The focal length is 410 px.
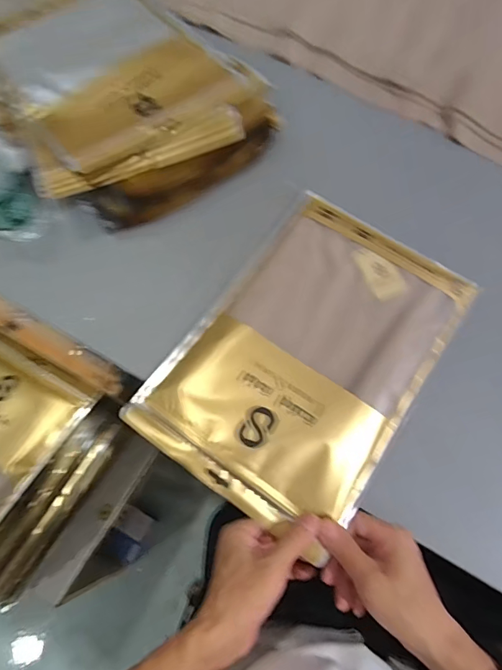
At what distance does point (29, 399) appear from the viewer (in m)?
0.608

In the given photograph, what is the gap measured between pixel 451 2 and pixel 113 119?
0.497 m

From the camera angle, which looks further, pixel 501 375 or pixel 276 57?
pixel 501 375

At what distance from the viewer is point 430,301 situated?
18.47 inches

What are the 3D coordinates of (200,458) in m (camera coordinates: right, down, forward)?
(-0.050, 0.122, 0.400)

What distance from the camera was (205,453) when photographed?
40.1 centimetres

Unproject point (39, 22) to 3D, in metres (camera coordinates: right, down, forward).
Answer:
(-0.314, -0.464, 0.604)

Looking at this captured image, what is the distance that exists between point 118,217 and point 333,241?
10.57 inches

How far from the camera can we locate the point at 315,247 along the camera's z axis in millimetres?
495

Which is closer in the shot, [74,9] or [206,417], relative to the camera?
[206,417]

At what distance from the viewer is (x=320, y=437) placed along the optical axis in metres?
0.408

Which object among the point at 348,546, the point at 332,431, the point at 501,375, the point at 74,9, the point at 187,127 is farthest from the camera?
the point at 501,375

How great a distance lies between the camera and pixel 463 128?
560 mm

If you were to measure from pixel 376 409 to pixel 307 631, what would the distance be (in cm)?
24.7

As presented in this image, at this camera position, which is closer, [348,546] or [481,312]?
[348,546]

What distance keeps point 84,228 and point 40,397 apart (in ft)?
0.883

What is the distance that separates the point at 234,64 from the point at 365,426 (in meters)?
0.488

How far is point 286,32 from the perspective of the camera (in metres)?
0.602

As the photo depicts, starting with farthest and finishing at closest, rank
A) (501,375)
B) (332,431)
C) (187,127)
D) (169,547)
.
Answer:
(169,547), (501,375), (187,127), (332,431)

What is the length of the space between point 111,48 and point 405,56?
1.469 ft

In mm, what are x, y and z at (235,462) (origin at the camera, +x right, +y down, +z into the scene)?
(-15, 125, 399)

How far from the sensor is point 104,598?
94.4 centimetres

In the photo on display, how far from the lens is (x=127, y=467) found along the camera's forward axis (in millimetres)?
773
